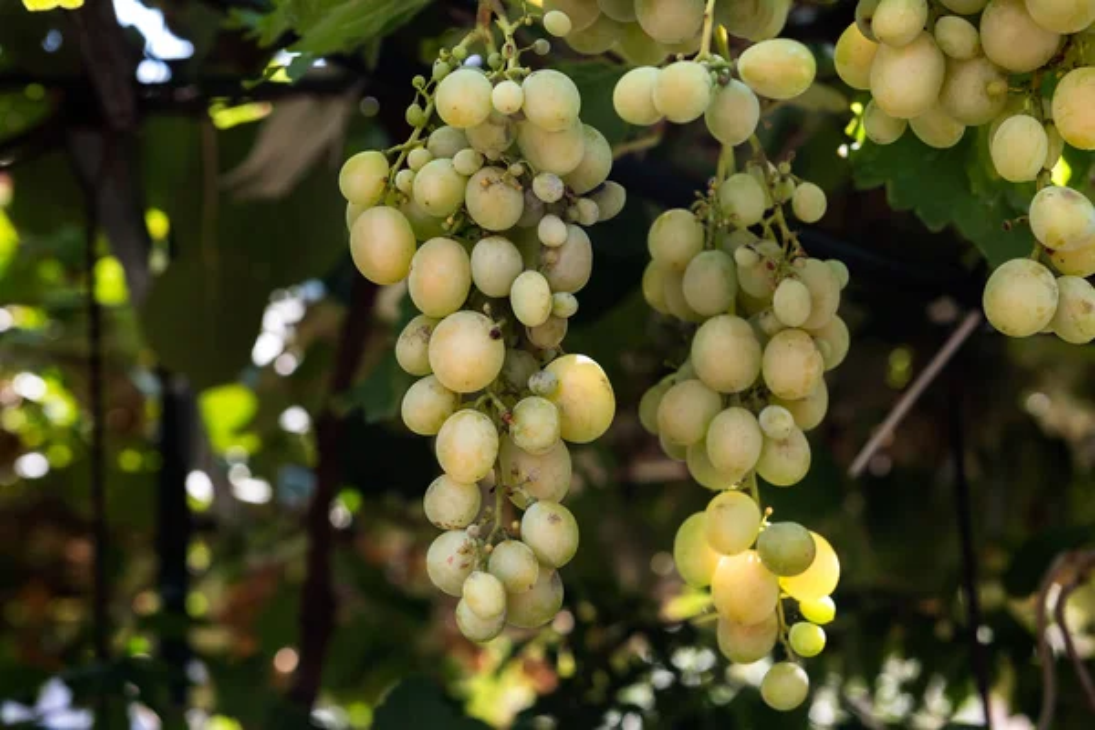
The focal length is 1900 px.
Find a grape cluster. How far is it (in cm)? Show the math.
Pixel: (493, 312)
Edges: (482, 28), (504, 625)
Apparent size = sqrt((504 - 482)^2 + (625 - 28)^2) = 597 px
True size: about 19.6 cm
Depth = focal length * true size / apparent size = 1900 * 19.6 / 597 = 62.4 cm
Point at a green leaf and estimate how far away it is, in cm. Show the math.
Pixel: (948, 190)
Edges: (862, 146), (1033, 239)
Apparent size = sqrt((1033 - 862)^2 + (239 - 146)^2) = 195 px
True size: about 8.4 cm
Depth = focal length * true size / apparent size = 1900 * 8.4 / 195 = 81.8 cm
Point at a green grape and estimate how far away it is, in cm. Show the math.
Pixel: (907, 77)
Edges: (884, 110), (933, 41)
Apparent size = sqrt((933 - 884)^2 + (110 - 41)^2) = 85 px
True size: about 2.8 cm
Depth = focal length * true size / apparent size = 1900 * 2.8 / 85 = 62.6 cm
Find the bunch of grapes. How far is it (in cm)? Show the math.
Pixel: (745, 356)
Edges: (707, 44), (772, 707)
Apparent size = sqrt((772 - 707)^2 + (707 - 44)^2) = 666 px
True size: about 23.6 cm
Depth = focal length * true size / apparent size = 1900 * 23.6 / 666 = 67.3 cm
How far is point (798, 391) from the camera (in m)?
0.668
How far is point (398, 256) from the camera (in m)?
0.633
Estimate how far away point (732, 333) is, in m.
0.672
